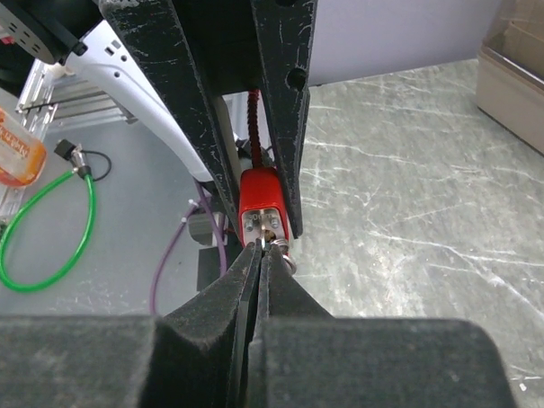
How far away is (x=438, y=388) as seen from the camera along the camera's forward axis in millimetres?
30

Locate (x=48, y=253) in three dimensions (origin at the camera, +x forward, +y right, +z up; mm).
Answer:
(658, -377, -84)

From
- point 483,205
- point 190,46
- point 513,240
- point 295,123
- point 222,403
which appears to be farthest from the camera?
point 483,205

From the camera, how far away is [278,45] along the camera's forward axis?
0.433ft

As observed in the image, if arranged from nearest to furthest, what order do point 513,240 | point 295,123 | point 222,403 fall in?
point 222,403 < point 295,123 < point 513,240

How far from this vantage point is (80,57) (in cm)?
37.7

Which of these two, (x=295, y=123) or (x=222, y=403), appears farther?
(x=295, y=123)

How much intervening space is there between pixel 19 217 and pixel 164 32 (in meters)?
0.730

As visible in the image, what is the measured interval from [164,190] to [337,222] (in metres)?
0.299

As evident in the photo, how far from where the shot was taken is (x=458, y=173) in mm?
562

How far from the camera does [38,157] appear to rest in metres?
0.754

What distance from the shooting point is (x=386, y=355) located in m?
0.031

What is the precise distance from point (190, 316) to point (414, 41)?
27.97 inches

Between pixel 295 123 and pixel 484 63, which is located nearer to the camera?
pixel 295 123

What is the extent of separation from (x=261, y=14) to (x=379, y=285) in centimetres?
44.6

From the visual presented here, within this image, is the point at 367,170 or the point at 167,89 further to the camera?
the point at 367,170

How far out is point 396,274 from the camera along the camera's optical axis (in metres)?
0.510

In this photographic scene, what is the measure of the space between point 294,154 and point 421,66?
2.092 ft

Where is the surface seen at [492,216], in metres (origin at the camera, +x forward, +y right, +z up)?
(0.520, 0.298, -0.016)

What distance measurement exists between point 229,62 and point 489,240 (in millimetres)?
469

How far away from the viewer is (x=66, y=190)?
722 millimetres

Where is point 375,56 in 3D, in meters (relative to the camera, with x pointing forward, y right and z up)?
(0.688, 0.184, 0.263)

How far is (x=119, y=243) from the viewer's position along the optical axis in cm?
63.4
